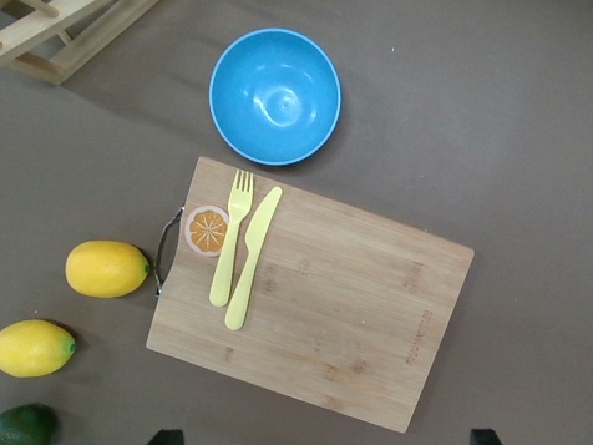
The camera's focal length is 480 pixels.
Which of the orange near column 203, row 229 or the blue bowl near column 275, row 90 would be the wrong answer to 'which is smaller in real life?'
The blue bowl.
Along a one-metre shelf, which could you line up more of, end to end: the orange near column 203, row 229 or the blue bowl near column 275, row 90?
The orange.
